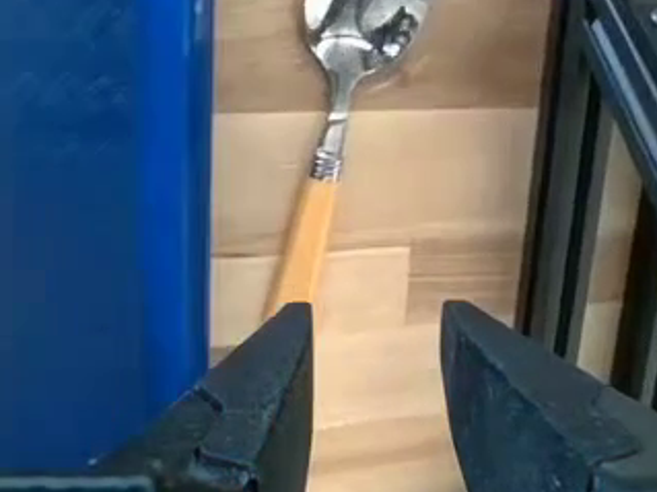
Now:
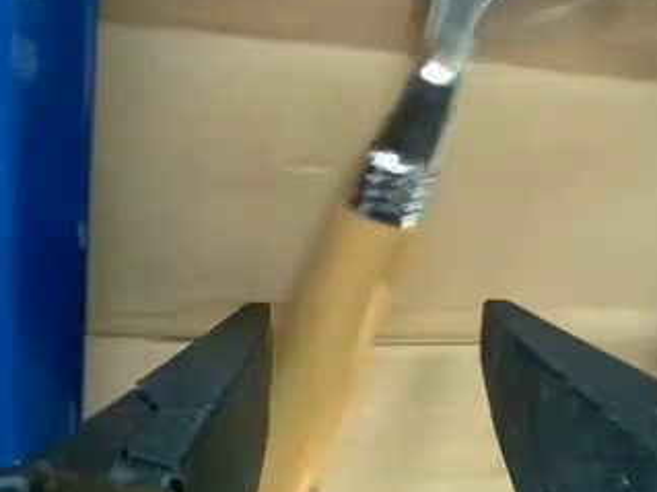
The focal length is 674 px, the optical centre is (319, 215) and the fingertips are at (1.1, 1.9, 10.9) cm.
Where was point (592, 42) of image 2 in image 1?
[401, 96]
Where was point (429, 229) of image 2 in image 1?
[345, 184]
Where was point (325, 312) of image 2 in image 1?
[302, 232]
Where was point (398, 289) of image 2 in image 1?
[335, 217]
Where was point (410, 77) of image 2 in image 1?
[326, 120]
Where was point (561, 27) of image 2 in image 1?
[386, 92]
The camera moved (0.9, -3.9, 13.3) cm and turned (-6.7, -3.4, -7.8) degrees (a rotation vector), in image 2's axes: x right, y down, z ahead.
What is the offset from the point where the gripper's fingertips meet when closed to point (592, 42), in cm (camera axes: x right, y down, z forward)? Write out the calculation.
Match in image 1: (401, 96)
Lens distortion: small
Without the rotation = (401, 96) rotated by (6.7, 3.4, 7.8) degrees = (466, 27)
Shift in x = 466 − 592 = -126 px
Pixels from centre = 466 − 319 = 147 px
Depth = (focal length × move right − pixels from centre × move ahead) ÷ shift = (674 × 0.9 − 147 × 13.3) ÷ (-126) = (606.6 − 1955.1) ÷ (-126) = -1348.5 ÷ (-126) = 10.7 cm
Right of the camera = (x − centre x) × depth ÷ focal length = (592 − 319) × 10.7 ÷ 674 = 4.3 cm
Down from the camera = (y − centre y) × depth ÷ focal length = (42 − 215) × 10.7 ÷ 674 = -2.7 cm
From the fingertips = (right, down, depth) − fingertips = (4.3, -2.7, 10.7) − (1.1, 1.9, 10.9) = (3.2, -4.6, -0.2) cm
Would the fingertips close on that exact spot? no
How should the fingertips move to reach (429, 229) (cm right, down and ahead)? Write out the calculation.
Match in image 1: (345, 184)
Lens distortion: small
Without the rotation = (345, 184) rotated by (6.7, 3.4, 7.8) degrees = (395, 111)
Shift in y = 111 − 229 = -118 px
Pixels from centre = 111 − 215 = -104 px
Depth = (focal length × move down − pixels from centre × move ahead) ÷ shift = (674 × (-3.9) − (-104) × 13.3) ÷ (-118) = (-2628.6 − (-1383.2)) ÷ (-118) = -1245.4 ÷ (-118) = 10.6 cm
Right of the camera = (x − centre x) × depth ÷ focal length = (429 − 319) × 10.6 ÷ 674 = 1.7 cm
Down from the camera = (y − centre y) × depth ÷ focal length = (229 − 215) × 10.6 ÷ 674 = 0.2 cm
From the fingertips = (right, down, depth) − fingertips = (1.7, 0.2, 10.6) − (1.1, 1.9, 10.9) = (0.6, -1.7, -0.3) cm
Would the fingertips close on that exact spot? maybe
